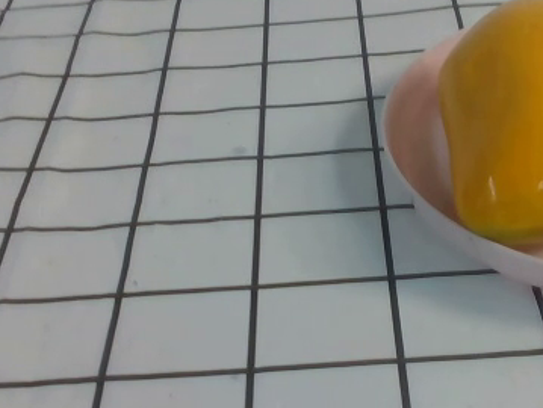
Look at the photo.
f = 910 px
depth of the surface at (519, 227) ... 295 millimetres.
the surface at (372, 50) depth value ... 443 millimetres.
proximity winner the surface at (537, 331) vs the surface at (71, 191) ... The surface at (537, 331).
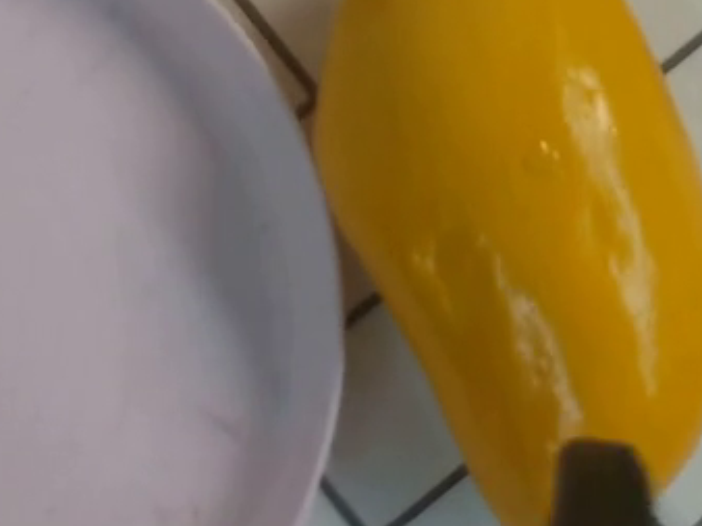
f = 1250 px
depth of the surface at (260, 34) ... 254 millimetres.
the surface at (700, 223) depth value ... 205 millimetres.
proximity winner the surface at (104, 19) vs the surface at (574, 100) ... The surface at (574, 100).
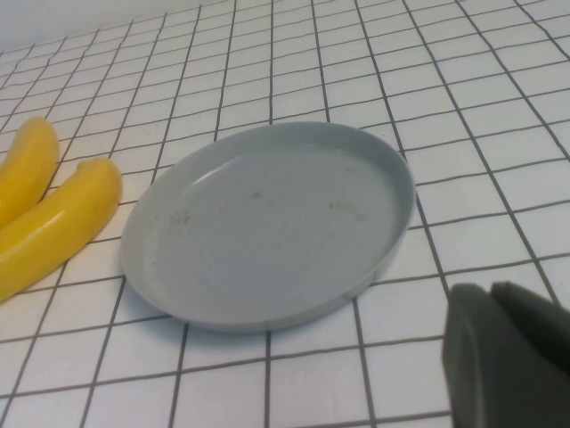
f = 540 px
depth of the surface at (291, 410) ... 259 millimetres.
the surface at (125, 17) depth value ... 729 millimetres.
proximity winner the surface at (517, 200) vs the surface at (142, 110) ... The surface at (517, 200).
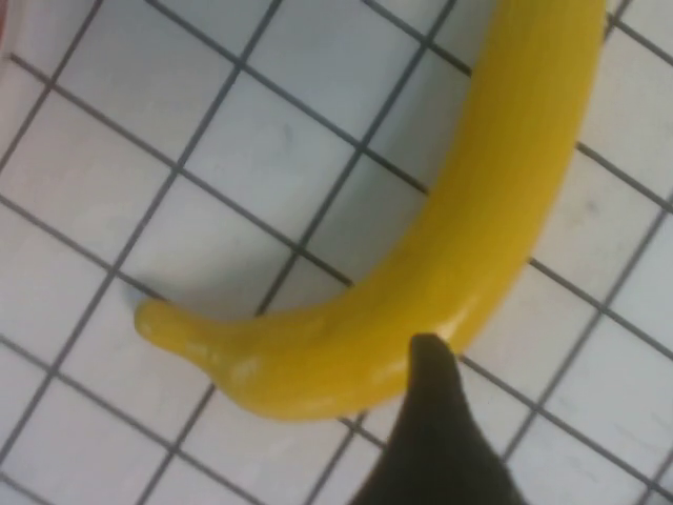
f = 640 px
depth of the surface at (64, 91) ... 220 millimetres.
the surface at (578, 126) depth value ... 194 millimetres.
